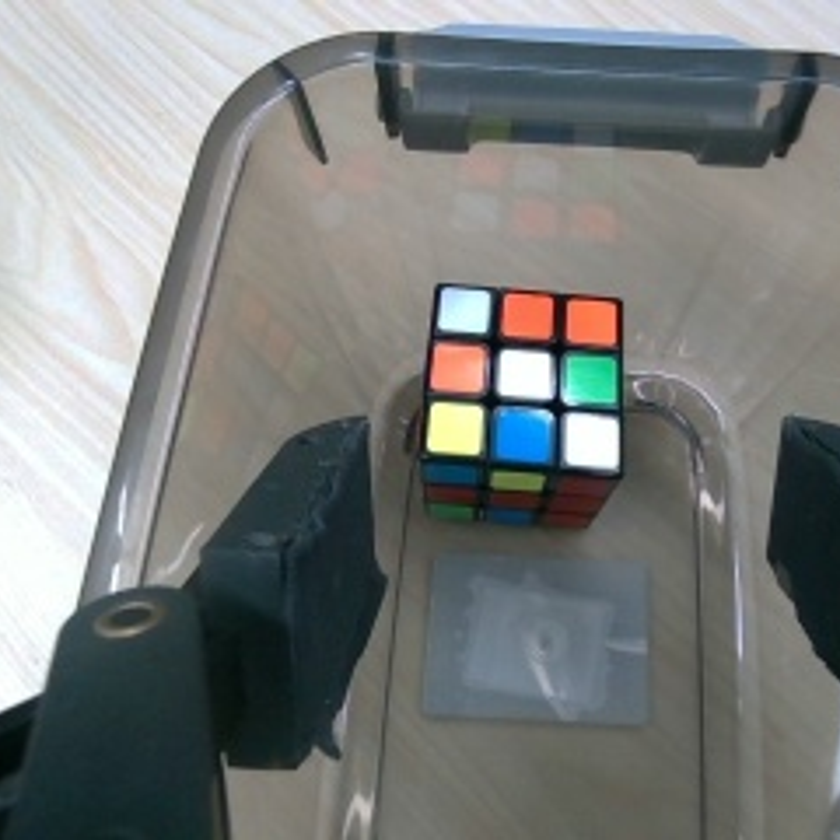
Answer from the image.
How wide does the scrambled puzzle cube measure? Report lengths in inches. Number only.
2.1
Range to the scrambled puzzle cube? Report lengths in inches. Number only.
8.1
